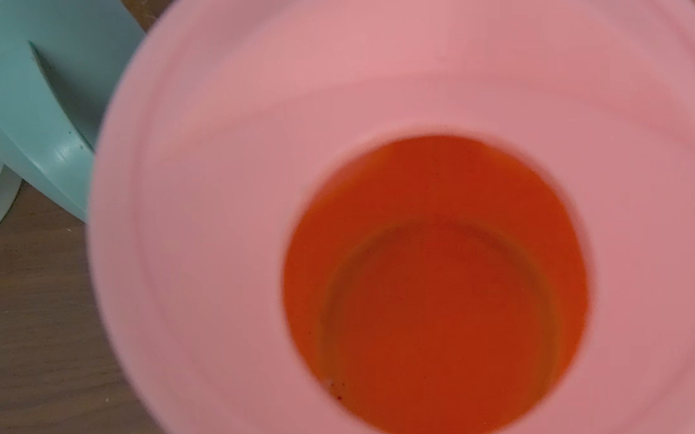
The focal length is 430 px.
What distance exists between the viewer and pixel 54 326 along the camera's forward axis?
13.91 inches

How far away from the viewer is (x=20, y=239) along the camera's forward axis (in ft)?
1.258

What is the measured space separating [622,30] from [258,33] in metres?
0.048

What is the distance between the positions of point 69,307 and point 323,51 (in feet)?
1.186

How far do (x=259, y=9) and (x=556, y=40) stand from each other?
40 millimetres

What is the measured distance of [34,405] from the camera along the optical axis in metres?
0.331

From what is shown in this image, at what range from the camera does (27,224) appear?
1.272ft

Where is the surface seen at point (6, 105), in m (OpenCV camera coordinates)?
(-0.144, -0.043, 0.235)

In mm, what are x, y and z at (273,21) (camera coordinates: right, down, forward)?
(-9, -24, 64)

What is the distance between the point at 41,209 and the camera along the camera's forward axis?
392 millimetres

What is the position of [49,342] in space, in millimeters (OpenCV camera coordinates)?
(-201, 85, 349)

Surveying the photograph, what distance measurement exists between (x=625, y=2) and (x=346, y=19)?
3.8 cm

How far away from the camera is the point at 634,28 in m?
0.053

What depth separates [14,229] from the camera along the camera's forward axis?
387mm

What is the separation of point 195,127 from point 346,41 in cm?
2.2

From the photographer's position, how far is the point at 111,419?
320 mm

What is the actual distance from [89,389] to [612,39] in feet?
1.217

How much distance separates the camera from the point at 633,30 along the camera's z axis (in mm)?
53
